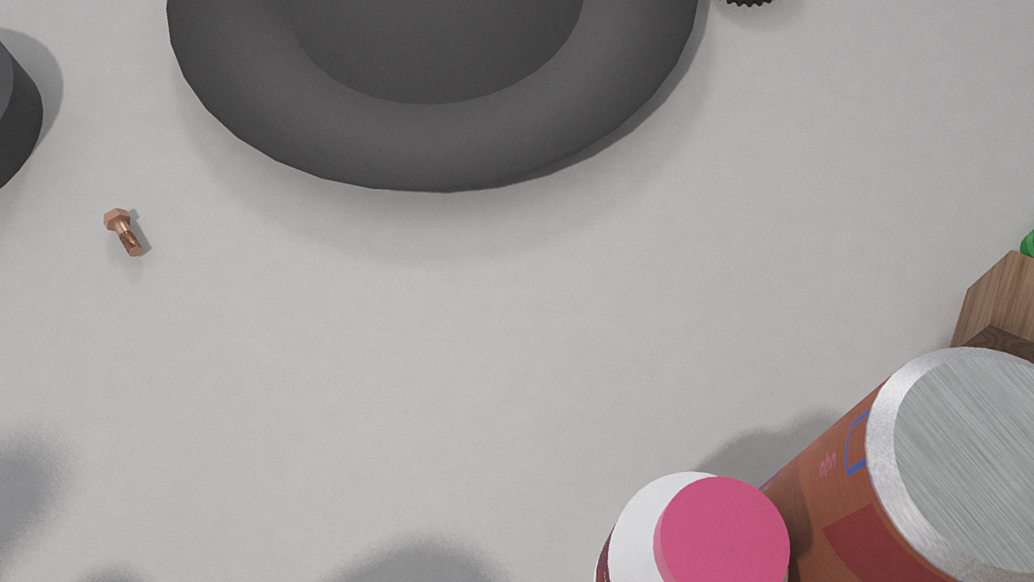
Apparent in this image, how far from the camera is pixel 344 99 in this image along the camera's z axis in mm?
371

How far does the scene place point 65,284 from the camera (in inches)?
13.36

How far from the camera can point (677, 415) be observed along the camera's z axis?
310mm

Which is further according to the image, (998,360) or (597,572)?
(597,572)

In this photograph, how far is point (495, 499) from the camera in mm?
297

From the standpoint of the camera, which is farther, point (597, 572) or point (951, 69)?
point (951, 69)

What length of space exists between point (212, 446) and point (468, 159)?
155 mm

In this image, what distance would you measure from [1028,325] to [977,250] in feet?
0.197

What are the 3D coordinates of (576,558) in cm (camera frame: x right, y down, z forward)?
(2.1, 9.6, 28.8)

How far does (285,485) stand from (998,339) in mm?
267

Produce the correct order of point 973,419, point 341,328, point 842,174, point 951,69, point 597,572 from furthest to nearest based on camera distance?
point 951,69, point 842,174, point 341,328, point 597,572, point 973,419

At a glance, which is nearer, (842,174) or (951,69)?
(842,174)

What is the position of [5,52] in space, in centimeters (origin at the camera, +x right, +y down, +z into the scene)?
(-23.1, -10.8, 36.4)

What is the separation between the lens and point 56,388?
12.57 inches

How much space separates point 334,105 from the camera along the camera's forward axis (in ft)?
1.205

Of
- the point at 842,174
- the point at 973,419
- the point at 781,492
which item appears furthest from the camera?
the point at 842,174

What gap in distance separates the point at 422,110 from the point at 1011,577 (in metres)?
0.289

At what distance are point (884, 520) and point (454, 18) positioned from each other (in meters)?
0.309

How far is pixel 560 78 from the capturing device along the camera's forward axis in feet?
1.221

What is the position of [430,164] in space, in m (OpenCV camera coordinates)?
(-0.037, -0.054, 0.346)

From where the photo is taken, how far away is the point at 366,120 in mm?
362

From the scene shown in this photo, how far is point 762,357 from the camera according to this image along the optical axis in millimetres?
320

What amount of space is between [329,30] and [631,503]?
0.280 meters
